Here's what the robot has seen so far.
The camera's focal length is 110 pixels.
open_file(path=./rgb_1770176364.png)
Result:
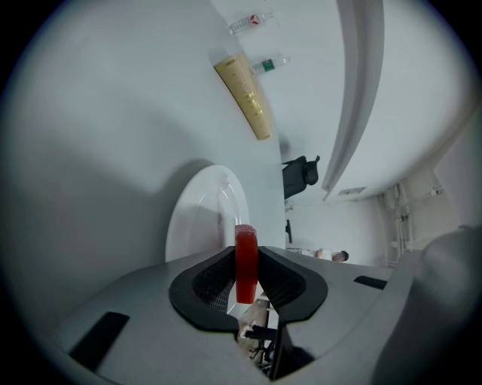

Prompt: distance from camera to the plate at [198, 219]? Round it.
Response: Around 10cm

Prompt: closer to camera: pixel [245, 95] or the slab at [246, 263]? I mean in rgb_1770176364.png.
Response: The slab at [246, 263]

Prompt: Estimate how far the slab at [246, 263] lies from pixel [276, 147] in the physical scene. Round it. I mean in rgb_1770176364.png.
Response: Around 68cm

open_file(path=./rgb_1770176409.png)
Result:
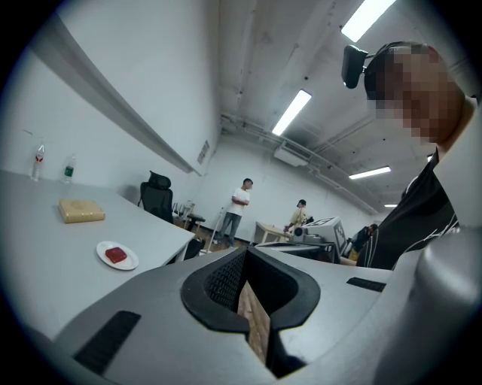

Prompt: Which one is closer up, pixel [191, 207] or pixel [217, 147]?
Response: Pixel [191, 207]

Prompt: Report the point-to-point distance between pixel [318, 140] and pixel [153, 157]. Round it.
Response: Around 356cm

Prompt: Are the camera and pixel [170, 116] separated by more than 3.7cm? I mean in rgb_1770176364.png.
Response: Yes

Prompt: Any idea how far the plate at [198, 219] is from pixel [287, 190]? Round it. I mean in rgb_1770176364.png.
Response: Around 119cm

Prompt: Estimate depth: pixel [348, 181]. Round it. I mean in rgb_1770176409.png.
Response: Around 354cm

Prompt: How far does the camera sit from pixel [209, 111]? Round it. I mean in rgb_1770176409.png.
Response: Around 194cm

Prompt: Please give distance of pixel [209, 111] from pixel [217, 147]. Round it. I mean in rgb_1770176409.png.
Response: Around 138cm

